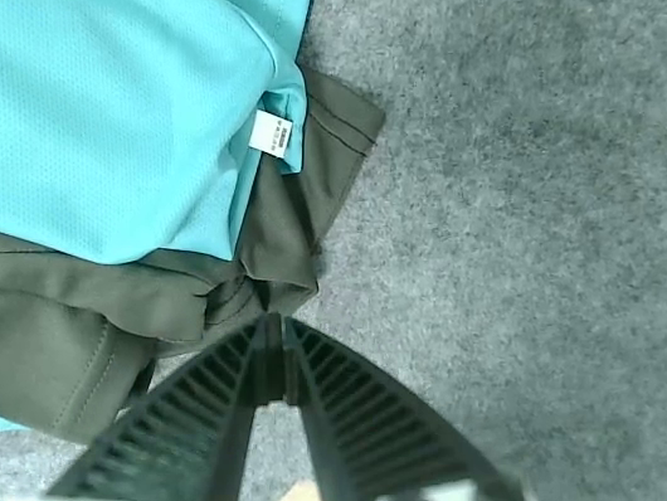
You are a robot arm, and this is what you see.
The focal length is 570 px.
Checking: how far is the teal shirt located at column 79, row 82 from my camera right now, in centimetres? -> 16.6 centimetres
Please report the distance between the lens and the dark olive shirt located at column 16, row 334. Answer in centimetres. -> 18.3 centimetres
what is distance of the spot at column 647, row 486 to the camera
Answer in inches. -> 9.3 inches
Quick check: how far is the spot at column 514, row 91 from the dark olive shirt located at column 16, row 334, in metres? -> 0.192 metres
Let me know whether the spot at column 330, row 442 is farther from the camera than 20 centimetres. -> No
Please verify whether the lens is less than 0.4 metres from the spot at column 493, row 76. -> Yes
